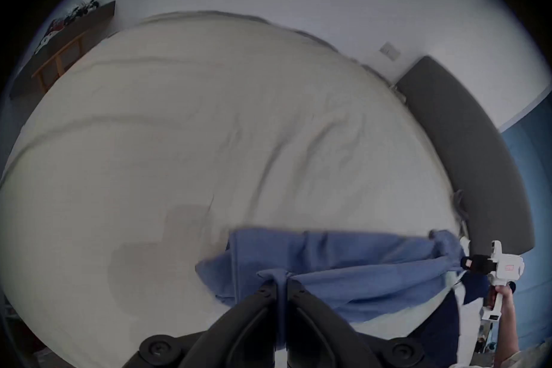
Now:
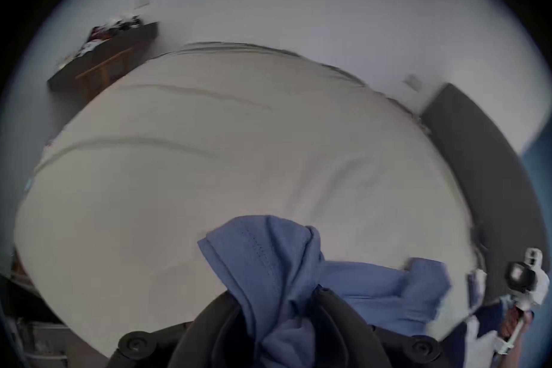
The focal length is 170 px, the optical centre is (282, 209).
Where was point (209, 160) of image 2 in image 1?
[161, 127]
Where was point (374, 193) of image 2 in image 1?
[355, 157]
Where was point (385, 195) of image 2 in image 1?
[367, 159]
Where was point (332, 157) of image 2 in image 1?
[307, 117]
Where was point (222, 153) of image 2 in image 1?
[177, 117]
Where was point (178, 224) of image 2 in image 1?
[128, 213]
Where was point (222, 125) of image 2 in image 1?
[178, 87]
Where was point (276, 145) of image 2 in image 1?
[242, 104]
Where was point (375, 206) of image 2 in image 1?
[357, 170]
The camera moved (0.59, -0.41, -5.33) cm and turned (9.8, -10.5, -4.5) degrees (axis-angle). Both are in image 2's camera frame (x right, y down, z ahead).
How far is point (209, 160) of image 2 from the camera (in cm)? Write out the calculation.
In image 1: (161, 127)
Lens distortion: too large to triangulate
Depth ~ 29.2 cm
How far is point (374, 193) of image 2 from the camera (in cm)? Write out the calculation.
In image 1: (355, 157)
Lens distortion: too large to triangulate
Depth ~ 37.2 cm
